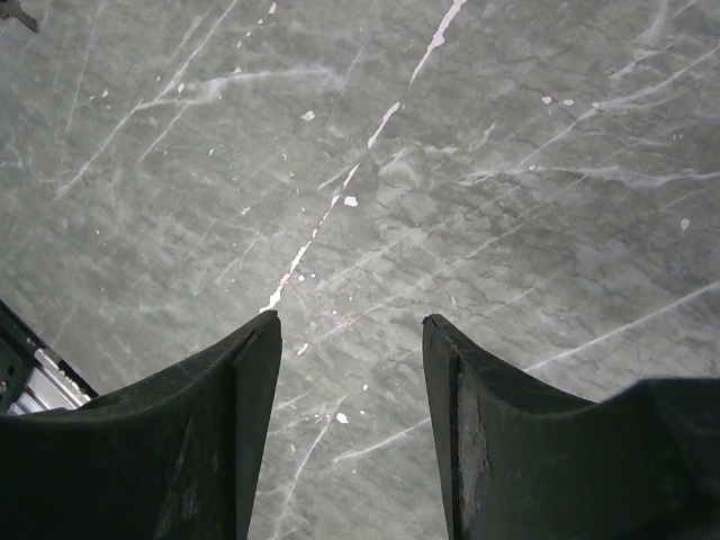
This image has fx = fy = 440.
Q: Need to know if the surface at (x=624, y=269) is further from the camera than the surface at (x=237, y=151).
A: nope
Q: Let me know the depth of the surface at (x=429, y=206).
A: 25.8 cm
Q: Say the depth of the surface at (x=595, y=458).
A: 4.5 cm
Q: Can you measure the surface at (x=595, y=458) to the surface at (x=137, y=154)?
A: 34.7 cm
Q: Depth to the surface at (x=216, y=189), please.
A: 30.0 cm
